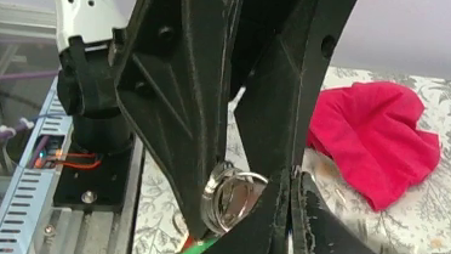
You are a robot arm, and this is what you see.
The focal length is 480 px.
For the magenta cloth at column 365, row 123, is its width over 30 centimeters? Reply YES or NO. NO
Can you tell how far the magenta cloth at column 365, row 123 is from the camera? 64.3 centimeters
